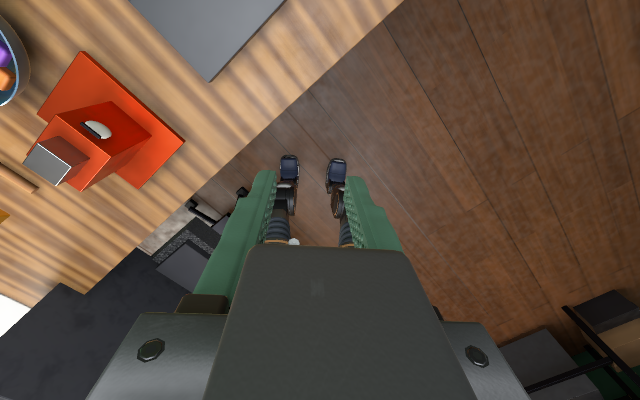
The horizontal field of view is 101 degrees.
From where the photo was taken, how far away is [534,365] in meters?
2.00

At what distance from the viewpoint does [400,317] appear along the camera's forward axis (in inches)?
1.50

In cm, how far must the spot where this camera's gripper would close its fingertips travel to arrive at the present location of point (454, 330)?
11.9

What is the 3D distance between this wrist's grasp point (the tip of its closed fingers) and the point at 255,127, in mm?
441

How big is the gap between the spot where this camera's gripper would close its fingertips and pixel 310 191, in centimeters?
133.9

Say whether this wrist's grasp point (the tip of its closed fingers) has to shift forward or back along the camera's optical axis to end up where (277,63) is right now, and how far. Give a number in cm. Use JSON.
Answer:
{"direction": "forward", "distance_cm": 33.8}

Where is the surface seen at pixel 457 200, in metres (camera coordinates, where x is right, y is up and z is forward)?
(0.813, -0.003, 1.567)

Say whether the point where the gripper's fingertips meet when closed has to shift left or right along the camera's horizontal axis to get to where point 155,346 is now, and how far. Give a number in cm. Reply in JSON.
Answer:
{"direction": "left", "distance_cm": 2.7}

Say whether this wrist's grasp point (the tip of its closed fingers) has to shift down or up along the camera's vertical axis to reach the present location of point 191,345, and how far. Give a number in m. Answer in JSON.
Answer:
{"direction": "down", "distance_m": 0.039}

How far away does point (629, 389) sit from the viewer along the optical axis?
2014 mm

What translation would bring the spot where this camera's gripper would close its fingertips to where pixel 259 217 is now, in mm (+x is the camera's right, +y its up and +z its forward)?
(-21, -17, -53)

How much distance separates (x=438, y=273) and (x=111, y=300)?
71.19 inches

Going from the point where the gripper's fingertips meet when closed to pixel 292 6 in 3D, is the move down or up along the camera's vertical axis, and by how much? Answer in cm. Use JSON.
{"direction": "up", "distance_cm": 33.0}

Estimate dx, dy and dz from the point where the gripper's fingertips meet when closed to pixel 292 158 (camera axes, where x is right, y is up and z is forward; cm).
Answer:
(-13.7, 20.5, 120.4)

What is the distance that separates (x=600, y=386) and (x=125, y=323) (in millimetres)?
3413

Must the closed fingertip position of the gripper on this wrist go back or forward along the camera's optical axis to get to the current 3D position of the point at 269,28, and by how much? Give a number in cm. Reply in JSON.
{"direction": "forward", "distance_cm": 31.1}

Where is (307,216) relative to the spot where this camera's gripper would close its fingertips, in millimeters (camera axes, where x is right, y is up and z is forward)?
(-69, -108, 1418)

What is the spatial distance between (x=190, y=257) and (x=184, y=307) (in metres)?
1.03

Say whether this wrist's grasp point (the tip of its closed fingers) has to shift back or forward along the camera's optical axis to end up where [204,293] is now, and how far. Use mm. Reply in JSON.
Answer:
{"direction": "back", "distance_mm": 91}

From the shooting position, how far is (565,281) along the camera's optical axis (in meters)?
1.93
